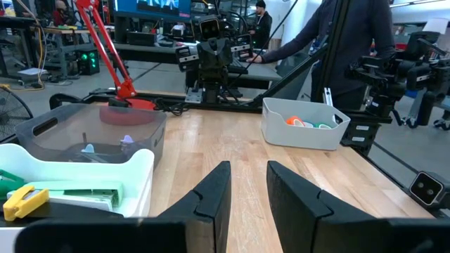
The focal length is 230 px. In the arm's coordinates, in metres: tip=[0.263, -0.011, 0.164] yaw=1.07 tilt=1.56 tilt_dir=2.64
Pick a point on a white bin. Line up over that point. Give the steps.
White bin: at (283, 134)
Where the gripper would land: below the picture
Offset right in the picture ≈ 0.129 m
Offset up in the picture ≈ 0.392 m
Picture right, in the arm's axes = (cos(yaw), sin(yaw)) = (cos(1.07), sin(1.07)) = (0.480, 0.877)
Picture up, in the arm's axes = (-sin(yaw), cos(yaw)) = (-0.877, 0.480)
Move = offset right · picture right + offset up · picture up = 0.129 · (0.480, 0.877) + 0.392 · (-0.877, 0.480) = (-0.282, 0.301) m
Target = tip + move = (0.263, -0.011) + (-0.282, 0.301) = (-0.019, 0.290) m
Distance to move = √((-0.282)² + 0.301²) = 0.412 m
Already lined up (within 0.02 m)? 0.412 ≥ 0.02, so no
